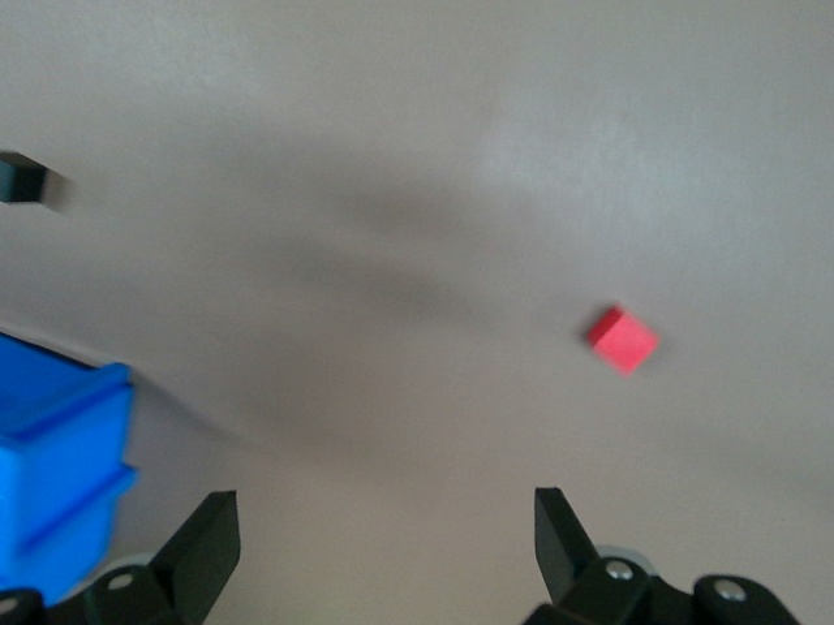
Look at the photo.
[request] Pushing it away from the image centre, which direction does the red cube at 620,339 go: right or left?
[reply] Right
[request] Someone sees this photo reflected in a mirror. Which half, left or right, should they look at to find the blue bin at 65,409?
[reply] Right
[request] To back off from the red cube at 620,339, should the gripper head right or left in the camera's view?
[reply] Left
